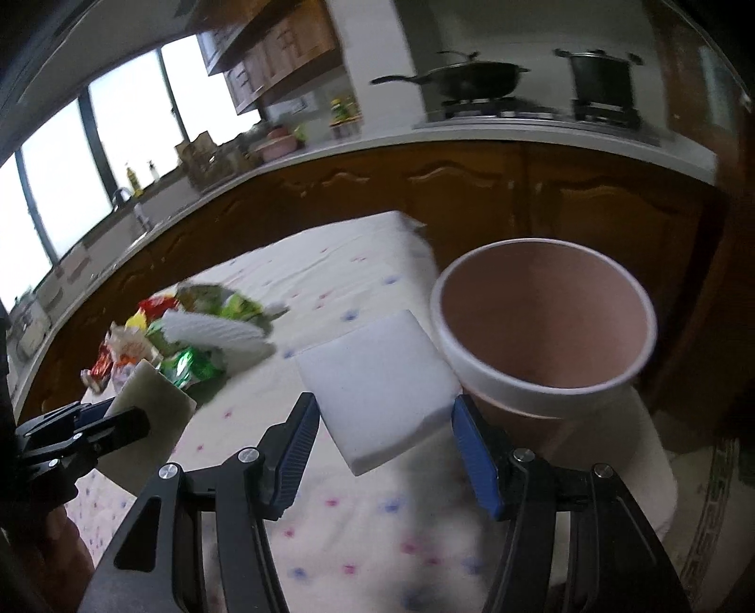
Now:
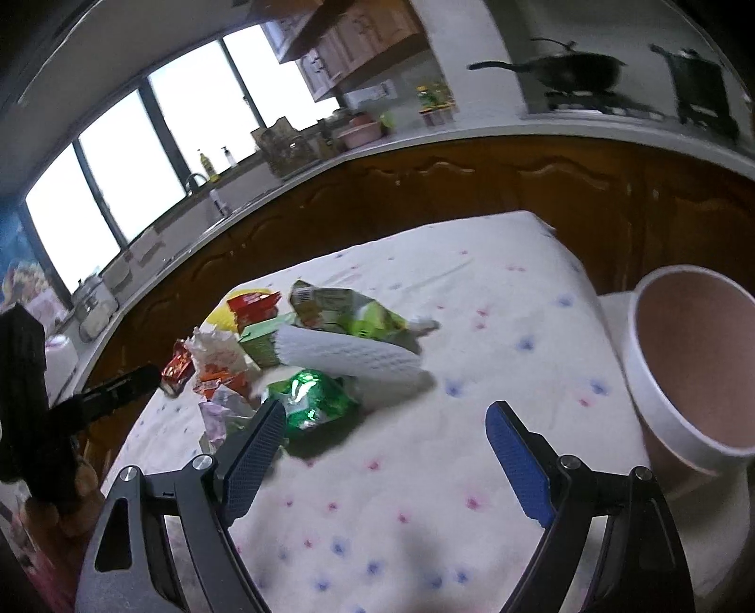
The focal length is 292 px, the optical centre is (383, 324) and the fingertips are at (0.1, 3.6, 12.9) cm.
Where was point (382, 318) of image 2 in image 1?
[240, 305]
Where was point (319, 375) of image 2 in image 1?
[192, 348]
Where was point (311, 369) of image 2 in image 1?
[187, 344]
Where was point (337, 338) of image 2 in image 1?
[201, 318]
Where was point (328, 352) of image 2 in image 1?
[193, 327]
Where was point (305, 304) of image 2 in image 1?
[184, 296]
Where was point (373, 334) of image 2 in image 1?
[233, 317]
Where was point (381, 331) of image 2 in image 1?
[238, 314]
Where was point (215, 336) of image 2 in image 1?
[127, 330]
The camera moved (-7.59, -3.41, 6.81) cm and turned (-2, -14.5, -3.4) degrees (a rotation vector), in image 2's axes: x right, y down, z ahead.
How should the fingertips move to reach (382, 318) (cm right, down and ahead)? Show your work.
In image 1: (240, 305)
Lens distortion: too large to triangulate
Depth ≈ 25.4 cm
Right of the camera = (x - centre x) · depth / focal length = (382 - 383) · 25.4 / 292 = -0.1 cm
Down from the camera = (y - centre y) · depth / focal length = (318 - 324) · 25.4 / 292 = -0.5 cm
From the fingertips = (right, down, depth) - fingertips = (-0.1, -0.5, 25.4) - (0.1, 3.6, 12.9) = (-0.2, -4.1, 12.5) cm
Is that point where the fingertips would close? no
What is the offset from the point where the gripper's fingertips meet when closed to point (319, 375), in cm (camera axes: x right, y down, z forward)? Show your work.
In image 1: (192, 348)
Lens distortion: significant, but it mostly cancels in the depth
With the camera's turn undone = (192, 348) rotated by (2, 14.5, 3.4) degrees = (284, 328)
Disparity in y = 328 - 375 = -47 px
Pixels from centre = 328 - 324 = 4 px
Depth = (focal length · move down - pixels from centre · move ahead) / disparity = (292 · (-3.41) - 4 · 6.81) / (-47) = (-995.72 - 27.24) / (-47) = -1022.96 / (-47) = 21.8 cm
Right of the camera = (x - centre x) · depth / focal length = (319 - 383) · 21.8 / 292 = -4.8 cm
Down from the camera = (y - centre y) · depth / focal length = (375 - 324) · 21.8 / 292 = 3.8 cm
From the fingertips = (right, down, depth) - fingertips = (-4.8, 3.8, 21.8) - (0.1, 3.6, 12.9) = (-4.9, 0.2, 8.9) cm
Is that point where the fingertips would close? no
